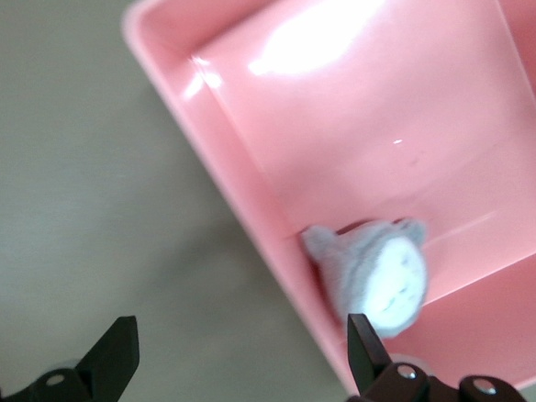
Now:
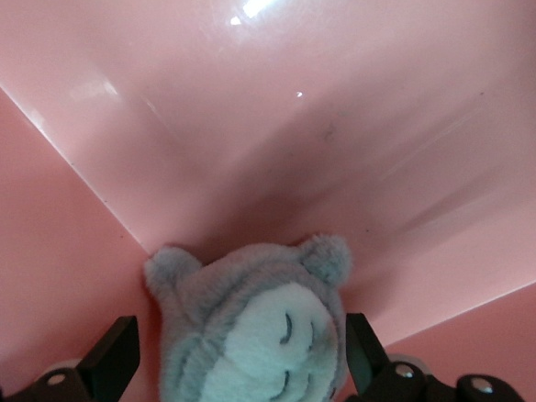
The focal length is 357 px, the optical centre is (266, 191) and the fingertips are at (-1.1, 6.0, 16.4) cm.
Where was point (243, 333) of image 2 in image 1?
[385, 257]
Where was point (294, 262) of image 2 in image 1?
[399, 229]
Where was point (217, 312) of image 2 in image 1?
[369, 248]
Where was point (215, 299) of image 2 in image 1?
[365, 243]
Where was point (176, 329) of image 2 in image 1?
[343, 259]
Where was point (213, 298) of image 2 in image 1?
[364, 243]
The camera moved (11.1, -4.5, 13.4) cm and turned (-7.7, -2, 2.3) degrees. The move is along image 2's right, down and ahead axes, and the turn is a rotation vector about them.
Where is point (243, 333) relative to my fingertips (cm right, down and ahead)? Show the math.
In image 1: (385, 257)
Lens distortion: small
Without the rotation = (385, 257) rotated by (7.7, 2, -2.3) degrees = (399, 204)
Shift in x = 399 - 243 = 156 px
Pixels from centre = 399 - 266 = 133 px
Depth = (focal length * move right - pixels from centre * move ahead) / shift = (357 * 11.1 - 133 * 13.4) / 156 = (3962.7 - 1782.2) / 156 = 2180.5 / 156 = 14.0 cm
Right of the camera = (x - centre x) * depth / focal length = (243 - 266) * 14.0 / 357 = -0.9 cm
Down from the camera = (y - centre y) * depth / focal length = (333 - 191) * 14.0 / 357 = 5.6 cm
From the fingertips = (right, down, depth) - fingertips = (-0.9, 5.6, 14.0) - (-1.1, 6.0, 16.4) = (0.2, -0.4, -2.4) cm
If I closed now, would that point be between the fingertips? yes
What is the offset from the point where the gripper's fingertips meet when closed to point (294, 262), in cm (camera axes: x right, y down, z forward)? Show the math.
In image 1: (399, 229)
Lens distortion: small
Without the rotation = (399, 229) rotated by (7.7, 2, -2.3) degrees = (413, 175)
Shift in x = 413 - 294 = 119 px
Pixels from centre = 413 - 266 = 147 px
Depth = (focal length * move right - pixels from centre * move ahead) / shift = (357 * 11.1 - 147 * 13.4) / 119 = (3962.7 - 1969.8) / 119 = 1992.9 / 119 = 16.7 cm
Right of the camera = (x - centre x) * depth / focal length = (294 - 266) * 16.7 / 357 = 1.3 cm
Down from the camera = (y - centre y) * depth / focal length = (262 - 191) * 16.7 / 357 = 3.3 cm
From the fingertips = (right, down, depth) - fingertips = (1.3, 3.3, 16.7) - (-1.1, 6.0, 16.4) = (2.4, -2.7, 0.3) cm
If I closed now, would that point be between the fingertips? no
